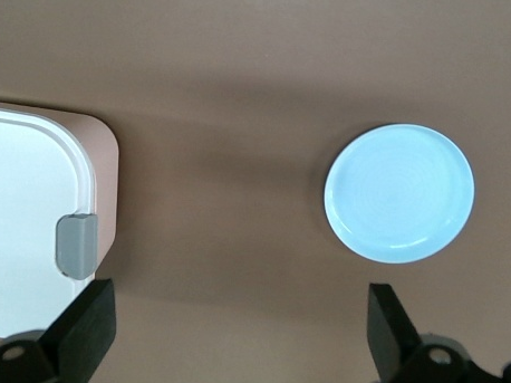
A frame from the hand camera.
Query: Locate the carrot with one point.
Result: I don't see the carrot anywhere in the frame.
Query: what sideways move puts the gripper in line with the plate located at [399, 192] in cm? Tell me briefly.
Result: About 17.4 cm to the right, I think.
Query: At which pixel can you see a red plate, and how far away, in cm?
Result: I don't see a red plate.
